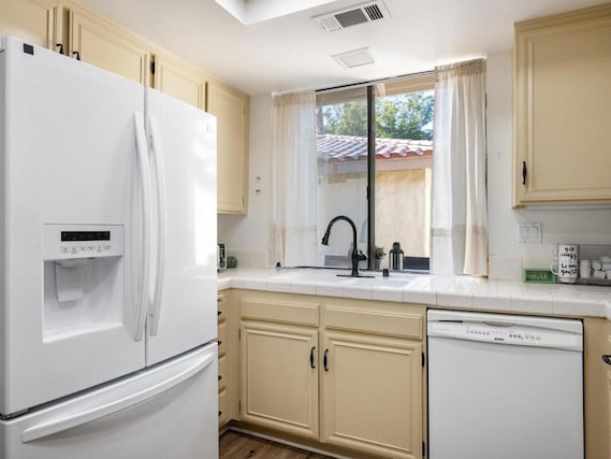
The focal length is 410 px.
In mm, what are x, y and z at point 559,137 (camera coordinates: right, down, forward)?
(1194, -434, 1927)

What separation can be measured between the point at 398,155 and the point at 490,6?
1057mm

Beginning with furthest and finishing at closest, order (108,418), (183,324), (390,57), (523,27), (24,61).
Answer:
(390,57)
(523,27)
(183,324)
(108,418)
(24,61)

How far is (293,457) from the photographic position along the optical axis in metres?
2.17

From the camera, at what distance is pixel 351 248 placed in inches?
114

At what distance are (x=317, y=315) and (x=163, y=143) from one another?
1.19m

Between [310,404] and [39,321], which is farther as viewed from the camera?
[310,404]

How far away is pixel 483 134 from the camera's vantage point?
240cm

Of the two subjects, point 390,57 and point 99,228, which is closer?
point 99,228

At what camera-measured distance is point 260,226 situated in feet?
10.1

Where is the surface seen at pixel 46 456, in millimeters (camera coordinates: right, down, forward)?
(-695, 609, 1079)

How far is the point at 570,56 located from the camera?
191 cm

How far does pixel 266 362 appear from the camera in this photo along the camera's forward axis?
89.7 inches

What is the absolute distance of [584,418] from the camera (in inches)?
64.6

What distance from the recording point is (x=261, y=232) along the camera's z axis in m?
3.07

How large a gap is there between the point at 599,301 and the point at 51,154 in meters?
2.01

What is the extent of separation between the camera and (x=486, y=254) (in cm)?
236

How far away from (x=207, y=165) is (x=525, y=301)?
1449mm

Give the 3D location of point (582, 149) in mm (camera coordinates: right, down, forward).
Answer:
(1275, -366, 1892)

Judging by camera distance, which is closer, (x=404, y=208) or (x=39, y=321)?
(x=39, y=321)

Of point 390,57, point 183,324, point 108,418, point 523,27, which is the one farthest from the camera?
point 390,57

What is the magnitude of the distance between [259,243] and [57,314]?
76.5 inches

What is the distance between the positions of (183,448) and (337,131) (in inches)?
86.7
